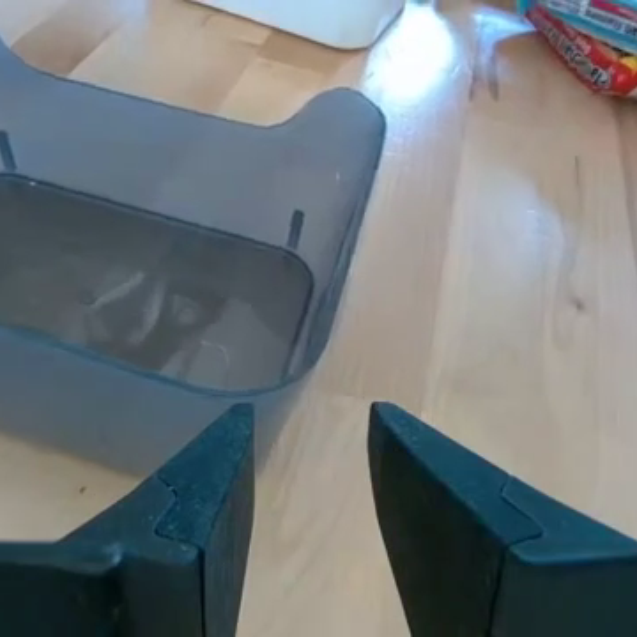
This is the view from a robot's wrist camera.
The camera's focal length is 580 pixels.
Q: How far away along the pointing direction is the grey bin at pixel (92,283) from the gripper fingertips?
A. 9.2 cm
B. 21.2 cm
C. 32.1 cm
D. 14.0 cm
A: D. 14.0 cm
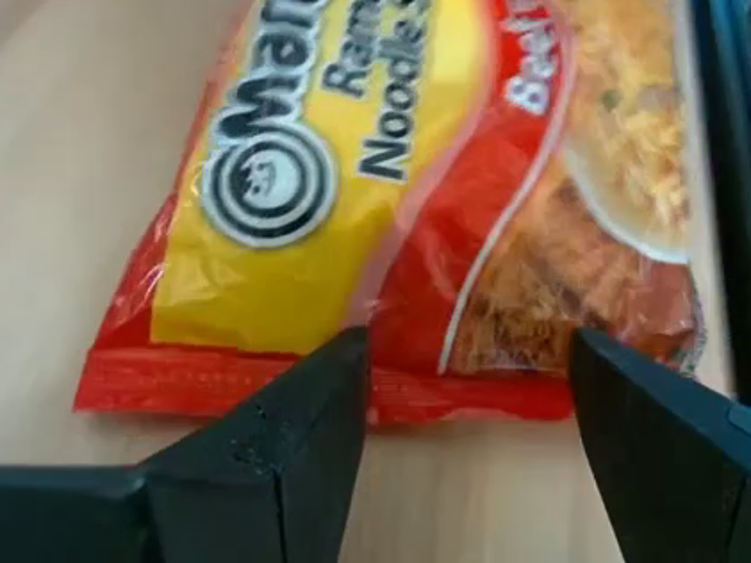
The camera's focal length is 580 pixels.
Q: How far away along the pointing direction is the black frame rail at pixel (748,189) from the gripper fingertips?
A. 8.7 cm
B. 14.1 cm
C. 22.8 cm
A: A. 8.7 cm
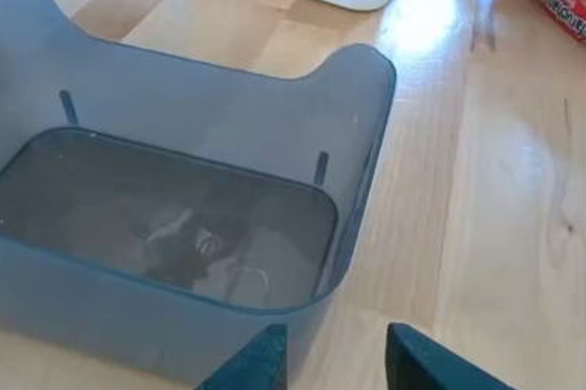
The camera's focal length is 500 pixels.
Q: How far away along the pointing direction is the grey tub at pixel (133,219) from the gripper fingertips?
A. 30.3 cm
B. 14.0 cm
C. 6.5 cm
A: B. 14.0 cm
